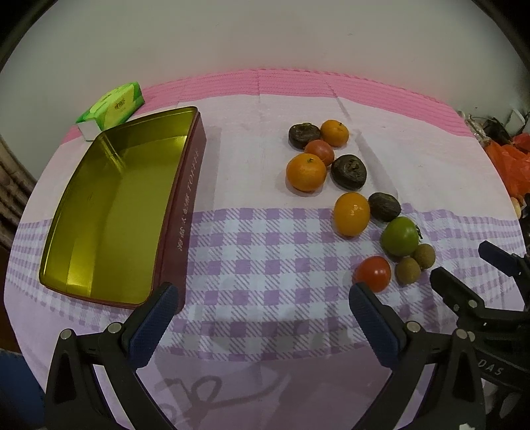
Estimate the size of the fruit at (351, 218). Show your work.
Actual span ≈ 4.0 cm
Edges: (348, 192), (354, 237)
Span in pixels = √((354 - 348)² + (237 - 192)²) = 45 px
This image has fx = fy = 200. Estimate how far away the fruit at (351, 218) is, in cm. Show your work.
Depth = focal length × actual span / span in pixels = 200 × 4.0 / 45 = 17.8 cm
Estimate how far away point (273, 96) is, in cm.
30.9
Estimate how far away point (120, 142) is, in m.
0.24
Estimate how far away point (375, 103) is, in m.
0.31
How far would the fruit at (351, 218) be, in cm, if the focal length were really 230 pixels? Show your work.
Depth = focal length × actual span / span in pixels = 230 × 4.0 / 45 = 20.4 cm
